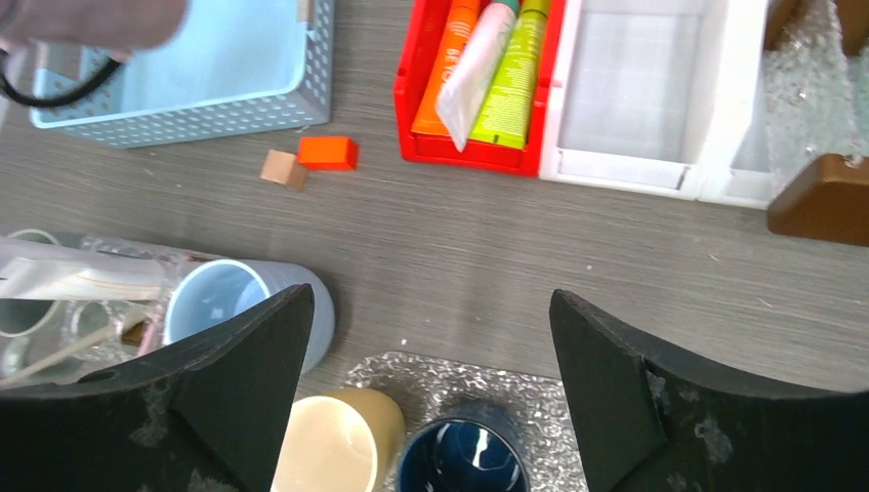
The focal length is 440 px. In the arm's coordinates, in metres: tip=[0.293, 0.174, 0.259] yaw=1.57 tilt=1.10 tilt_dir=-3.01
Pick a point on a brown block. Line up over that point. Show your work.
Brown block: at (282, 168)
Where the gripper would land: (504, 323)
Error right in the image ~ -0.202 m
Error up in the image ~ 0.144 m
Image right, in the arm's axes = (cos(yaw), sin(yaw)) = (cos(1.57), sin(1.57)) = (0.001, 1.000)
Image up, in the arm's axes = (-sin(yaw), cos(yaw)) = (-1.000, 0.001)
Move = error right * image right + error up * image up = -0.202 * (0.001, 1.000) + 0.144 * (-1.000, 0.001) = (-0.144, -0.202) m
Target = tip + move = (0.293, 0.174) + (-0.144, -0.202) = (0.149, -0.028) m
Distance to move = sqrt((-0.144)**2 + (-0.202)**2) = 0.248 m
Lined up to begin with (within 0.02 m)? 0.248 >= 0.02, so no
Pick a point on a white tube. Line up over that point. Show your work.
White tube: at (477, 67)
Where the gripper would land: (504, 323)
Error right in the image ~ -0.009 m
Error up in the image ~ 0.202 m
Image right, in the arm's axes = (cos(yaw), sin(yaw)) = (cos(1.57), sin(1.57)) = (0.001, 1.000)
Image up, in the arm's axes = (-sin(yaw), cos(yaw)) = (-1.000, 0.001)
Move = error right * image right + error up * image up = -0.009 * (0.001, 1.000) + 0.202 * (-1.000, 0.001) = (-0.202, -0.009) m
Target = tip + move = (0.293, 0.174) + (-0.202, -0.009) = (0.091, 0.165) m
Distance to move = sqrt((-0.202)**2 + (-0.009)**2) = 0.202 m
Lined up to begin with (within 0.02 m)? 0.202 >= 0.02, so no
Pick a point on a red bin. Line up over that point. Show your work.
Red bin: at (410, 93)
Where the gripper would land: (504, 323)
Error right in the image ~ -0.064 m
Error up in the image ~ 0.183 m
Image right, in the arm's axes = (cos(yaw), sin(yaw)) = (cos(1.57), sin(1.57)) = (0.001, 1.000)
Image up, in the arm's axes = (-sin(yaw), cos(yaw)) = (-1.000, 0.001)
Move = error right * image right + error up * image up = -0.064 * (0.001, 1.000) + 0.183 * (-1.000, 0.001) = (-0.183, -0.064) m
Target = tip + move = (0.293, 0.174) + (-0.183, -0.064) = (0.110, 0.110) m
Distance to move = sqrt((-0.183)**2 + (-0.064)**2) = 0.194 m
Lined up to begin with (within 0.02 m)? 0.194 >= 0.02, so no
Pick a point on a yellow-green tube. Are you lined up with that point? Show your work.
Yellow-green tube: at (512, 82)
Where the gripper would land: (504, 323)
Error right in the image ~ 0.018 m
Error up in the image ~ 0.195 m
Image right, in the arm's axes = (cos(yaw), sin(yaw)) = (cos(1.57), sin(1.57)) = (0.001, 1.000)
Image up, in the arm's axes = (-sin(yaw), cos(yaw)) = (-1.000, 0.001)
Move = error right * image right + error up * image up = 0.018 * (0.001, 1.000) + 0.195 * (-1.000, 0.001) = (-0.195, 0.018) m
Target = tip + move = (0.293, 0.174) + (-0.195, 0.018) = (0.098, 0.192) m
Distance to move = sqrt((-0.195)**2 + 0.018**2) = 0.196 m
Lined up (within 0.02 m)? 0.196 >= 0.02, so no
